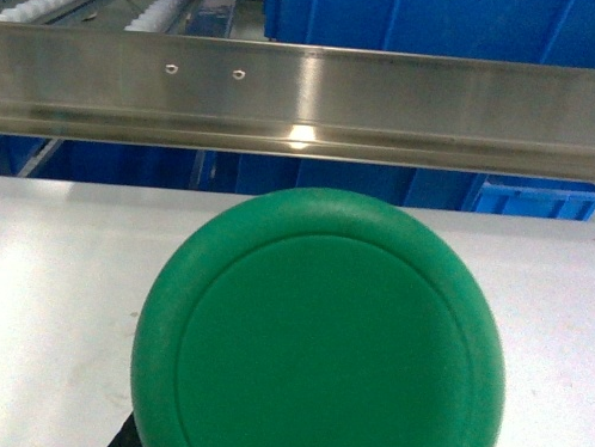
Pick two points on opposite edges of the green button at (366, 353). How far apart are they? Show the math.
Real size ≈ 5.0 cm
Edge pixels: (132, 353), (502, 353)
Apparent size = 502 − 132 = 370 px
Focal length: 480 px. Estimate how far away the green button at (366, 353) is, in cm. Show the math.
Distance from the camera = focal length × real size ÷ apparent size = 480 × 5.0 ÷ 370 = 6.5 cm
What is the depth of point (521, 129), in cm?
40.8
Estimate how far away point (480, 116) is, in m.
0.400
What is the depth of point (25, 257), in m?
0.437
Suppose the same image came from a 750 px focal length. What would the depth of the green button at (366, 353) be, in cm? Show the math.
Distance from the camera = focal length × real size ÷ apparent size = 750 × 5.0 ÷ 370 = 10.1 cm
